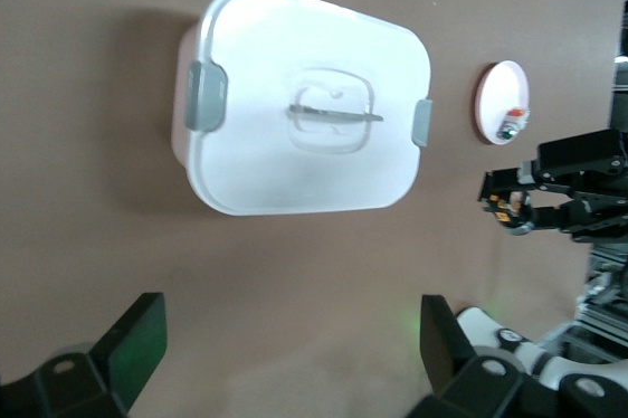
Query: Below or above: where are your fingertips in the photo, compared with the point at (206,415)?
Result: The fingertips appear above the point at (206,415) in the photo.
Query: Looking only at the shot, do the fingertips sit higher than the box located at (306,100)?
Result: No.
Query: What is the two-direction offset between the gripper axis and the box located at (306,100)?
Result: It's 0.005 meters to the left and 0.094 meters up in the gripper's frame.
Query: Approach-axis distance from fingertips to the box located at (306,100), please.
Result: Close to 0.322 meters.
